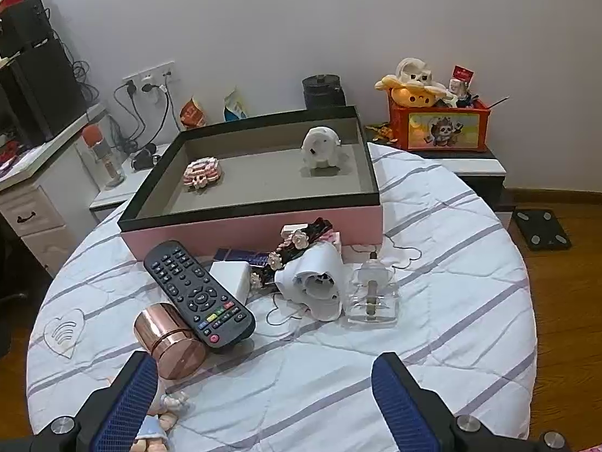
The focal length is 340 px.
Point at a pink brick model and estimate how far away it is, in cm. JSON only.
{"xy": [204, 172], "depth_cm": 44.8}
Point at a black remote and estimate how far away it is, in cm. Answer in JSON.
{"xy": [200, 294], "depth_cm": 28.5}
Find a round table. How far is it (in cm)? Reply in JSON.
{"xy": [433, 333], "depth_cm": 23.8}
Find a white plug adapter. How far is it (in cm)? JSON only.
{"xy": [319, 286], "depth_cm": 26.7}
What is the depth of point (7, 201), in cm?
94.8
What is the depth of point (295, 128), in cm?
46.9
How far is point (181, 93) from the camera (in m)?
1.168
